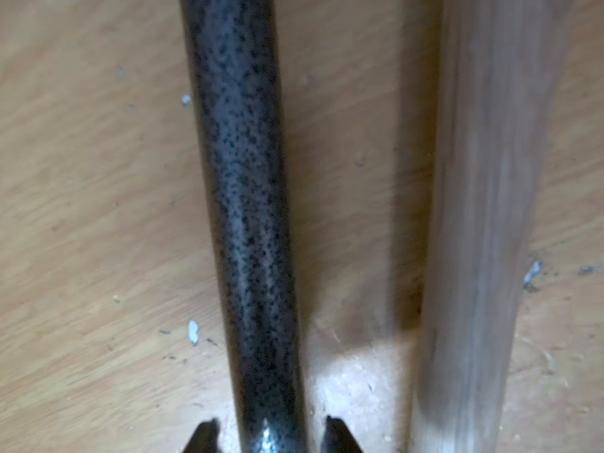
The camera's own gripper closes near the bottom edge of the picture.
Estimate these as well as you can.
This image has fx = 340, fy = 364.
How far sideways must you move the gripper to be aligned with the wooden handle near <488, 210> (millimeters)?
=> 54 right
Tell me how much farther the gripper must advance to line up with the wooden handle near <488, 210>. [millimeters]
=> 14
